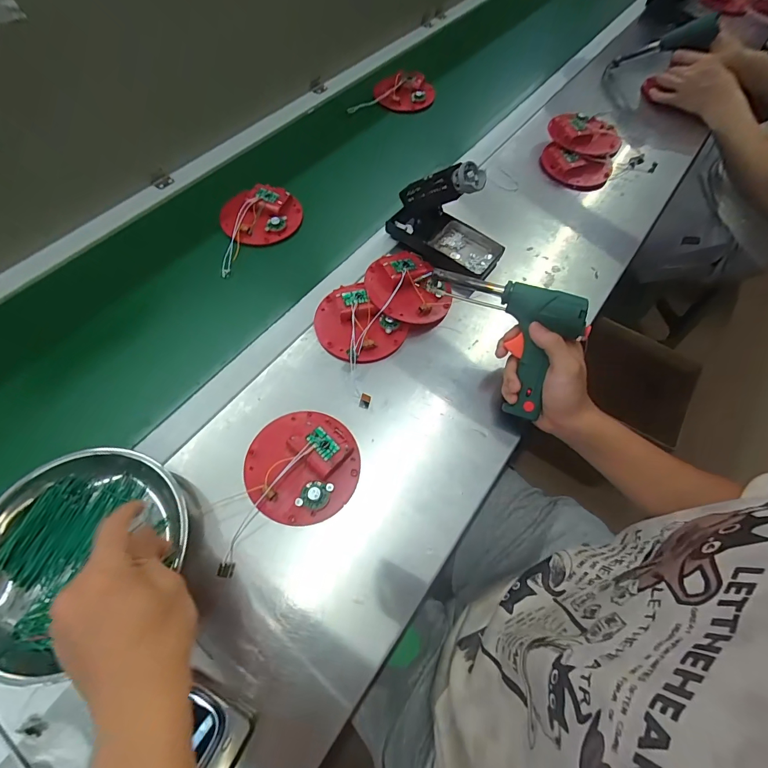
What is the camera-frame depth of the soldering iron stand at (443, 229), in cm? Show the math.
Edges: (402, 189), (484, 279)
Actual span across the view ≈ 16.6 cm
Span in pixels = √((484 - 402)² + (279 - 189)²) = 122 px
Focal length ≈ 390 px
Distance from the camera = focal length × actual span / span in pixels = 390 × 16.6 / 122 = 53.1 cm
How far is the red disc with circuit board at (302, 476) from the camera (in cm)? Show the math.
Edges: (242, 468), (360, 468)
Actual span across the view ≈ 12.7 cm
Span in pixels = 360 - 242 = 118 px
Distance from the camera = focal length × actual span / span in pixels = 390 × 12.7 / 118 = 42.0 cm
